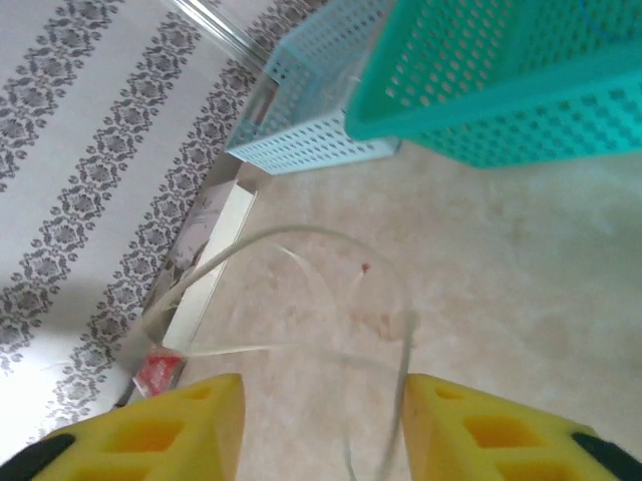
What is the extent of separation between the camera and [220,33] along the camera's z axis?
0.774 metres

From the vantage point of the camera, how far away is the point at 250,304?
488mm

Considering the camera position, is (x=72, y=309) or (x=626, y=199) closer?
(x=626, y=199)

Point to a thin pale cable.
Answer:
(294, 229)

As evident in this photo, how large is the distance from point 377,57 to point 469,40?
0.087 meters

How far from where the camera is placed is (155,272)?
29.26 inches

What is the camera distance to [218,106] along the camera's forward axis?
798 mm

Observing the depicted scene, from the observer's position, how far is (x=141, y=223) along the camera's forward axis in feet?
2.383

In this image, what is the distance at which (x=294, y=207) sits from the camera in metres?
0.512

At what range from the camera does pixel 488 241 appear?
0.883 ft

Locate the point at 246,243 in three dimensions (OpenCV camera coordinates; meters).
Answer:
(-0.108, -0.003, 0.568)

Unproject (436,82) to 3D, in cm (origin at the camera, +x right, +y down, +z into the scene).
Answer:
(8.7, -12.2, 29.6)

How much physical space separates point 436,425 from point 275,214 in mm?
488

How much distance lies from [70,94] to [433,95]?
0.634m

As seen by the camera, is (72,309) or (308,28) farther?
(72,309)

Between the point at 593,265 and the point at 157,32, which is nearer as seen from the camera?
the point at 593,265

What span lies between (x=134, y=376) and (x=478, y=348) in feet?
2.239

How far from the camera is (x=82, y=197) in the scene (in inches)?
26.39
